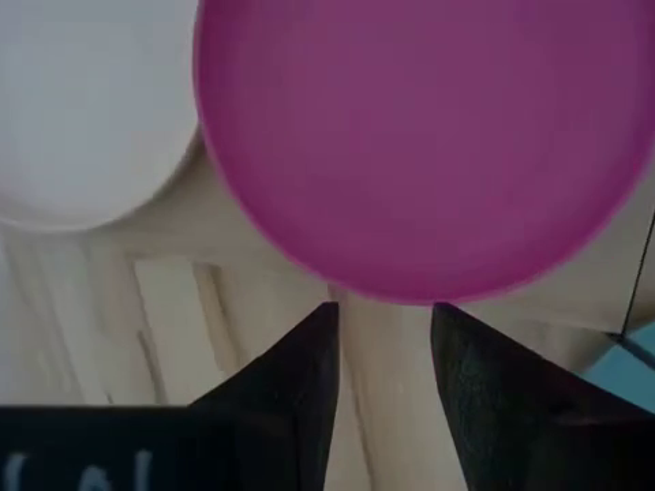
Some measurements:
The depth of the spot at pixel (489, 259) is 7.5 in.
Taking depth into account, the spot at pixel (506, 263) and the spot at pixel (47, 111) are 10.1 in apart.
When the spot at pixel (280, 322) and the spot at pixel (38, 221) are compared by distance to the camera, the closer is the spot at pixel (38, 221).
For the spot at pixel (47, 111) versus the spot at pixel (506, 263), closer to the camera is the spot at pixel (506, 263).
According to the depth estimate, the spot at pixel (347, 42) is 7.9 in from the camera.
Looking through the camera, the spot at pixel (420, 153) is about 7.9 in away.
